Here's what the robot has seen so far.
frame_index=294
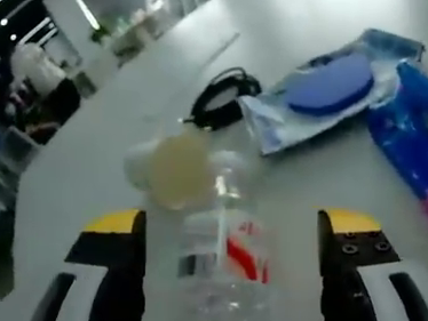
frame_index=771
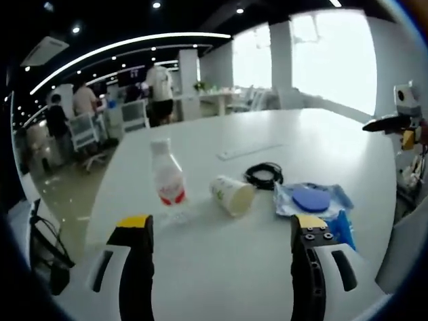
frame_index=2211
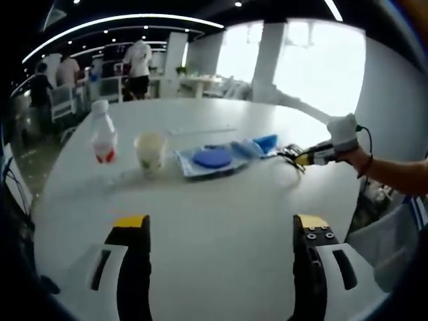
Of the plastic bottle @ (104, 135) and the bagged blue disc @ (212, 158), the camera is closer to the plastic bottle.
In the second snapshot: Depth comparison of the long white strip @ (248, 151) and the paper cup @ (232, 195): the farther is the long white strip.
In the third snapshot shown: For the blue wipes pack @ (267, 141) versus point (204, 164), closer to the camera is point (204, 164).
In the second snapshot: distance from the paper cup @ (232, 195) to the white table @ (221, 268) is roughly 5 inches
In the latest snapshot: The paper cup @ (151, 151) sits 10 inches from the camera.
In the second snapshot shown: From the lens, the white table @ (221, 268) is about 7 inches away.
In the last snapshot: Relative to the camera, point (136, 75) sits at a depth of 72 inches.
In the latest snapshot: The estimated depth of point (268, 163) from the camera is 17 inches.
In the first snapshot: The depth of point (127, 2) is 154 inches.
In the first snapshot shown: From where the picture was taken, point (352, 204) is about 6 inches away.
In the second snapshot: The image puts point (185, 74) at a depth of 186 inches.
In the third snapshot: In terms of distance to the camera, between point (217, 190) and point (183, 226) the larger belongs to point (217, 190).
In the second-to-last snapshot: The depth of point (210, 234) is 10 inches.
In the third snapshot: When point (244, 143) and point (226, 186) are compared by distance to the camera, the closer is point (226, 186).
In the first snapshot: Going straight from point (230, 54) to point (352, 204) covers 15 inches.
